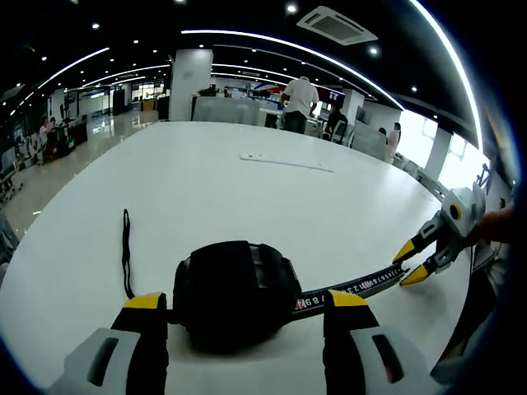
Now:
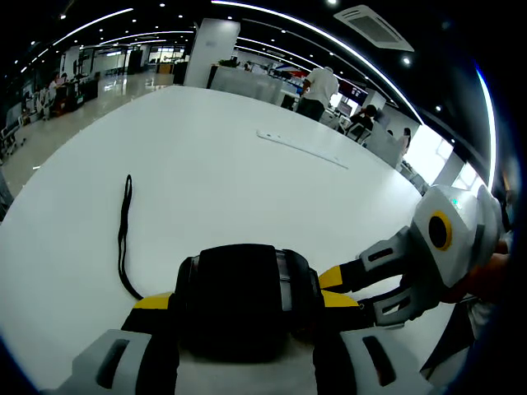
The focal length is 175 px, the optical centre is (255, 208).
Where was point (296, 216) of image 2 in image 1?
[286, 224]
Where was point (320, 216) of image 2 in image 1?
[310, 219]
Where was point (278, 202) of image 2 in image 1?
[267, 214]
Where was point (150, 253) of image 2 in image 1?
[152, 274]
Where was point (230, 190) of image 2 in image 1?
[220, 210]
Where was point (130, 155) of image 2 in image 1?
[126, 192]
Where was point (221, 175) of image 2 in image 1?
[211, 199]
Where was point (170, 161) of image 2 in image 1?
[162, 193]
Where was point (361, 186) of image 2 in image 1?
[349, 185]
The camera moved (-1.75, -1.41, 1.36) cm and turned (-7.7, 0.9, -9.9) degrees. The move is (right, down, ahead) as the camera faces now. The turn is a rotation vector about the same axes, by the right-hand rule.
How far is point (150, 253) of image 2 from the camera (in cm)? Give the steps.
Same point in image 1: (152, 274)
Lens distortion: too large to triangulate
Depth: about 13.8 cm
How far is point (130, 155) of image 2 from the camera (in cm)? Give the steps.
Same point in image 1: (126, 192)
Lens distortion: too large to triangulate
Depth: about 21.7 cm
